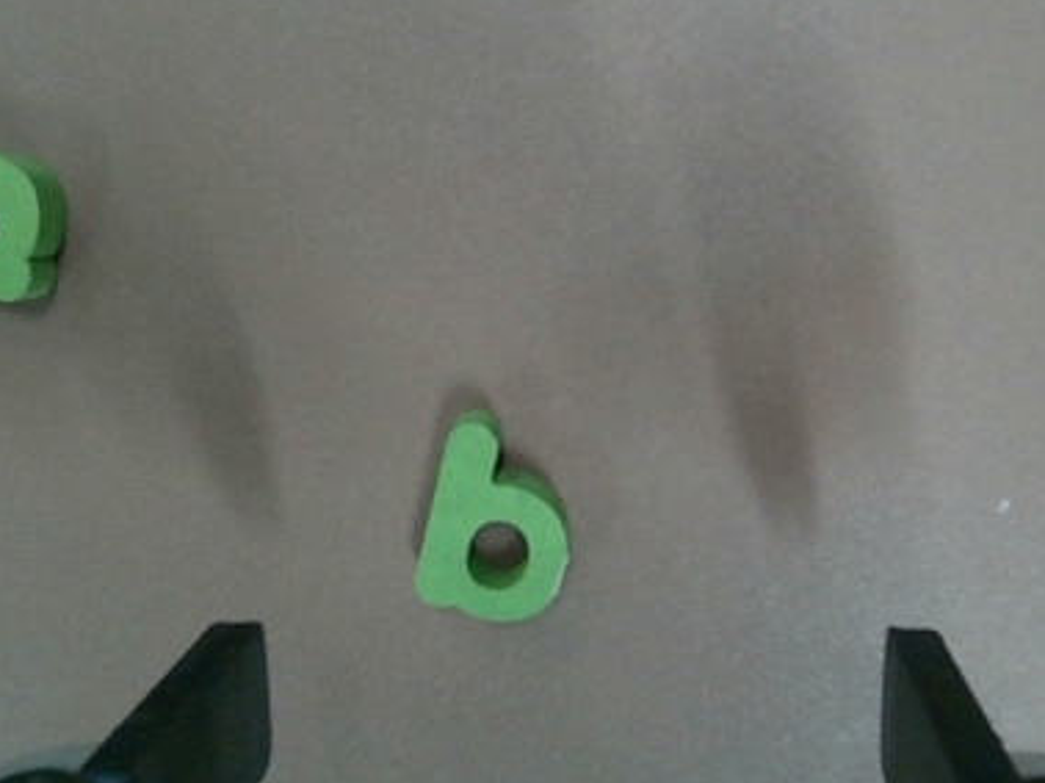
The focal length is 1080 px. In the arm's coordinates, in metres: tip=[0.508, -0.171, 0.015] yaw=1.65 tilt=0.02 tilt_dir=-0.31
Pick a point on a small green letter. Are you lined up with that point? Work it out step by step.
Small green letter: at (482, 496)
Going straight down, the gripper lands at: (584, 629)
Offset right in the image ~ -0.016 m
Offset up in the image ~ 0.027 m
Image right, in the arm's axes = (cos(yaw), sin(yaw)) = (cos(1.65), sin(1.65)) = (-0.079, 0.997)
Image up, in the arm's axes = (-sin(yaw), cos(yaw)) = (-0.997, -0.079)
Move = offset right * image right + offset up * image up = -0.016 * (-0.079, 0.997) + 0.027 * (-0.997, -0.079) = (-0.026, -0.018) m
New position = tip + move = (0.508, -0.171) + (-0.026, -0.018) = (0.482, -0.189) m
Distance to move = sqrt((-0.026)**2 + (-0.018)**2) = 0.032 m
Lined up (within 0.02 m)? 0.032 >= 0.02, so no
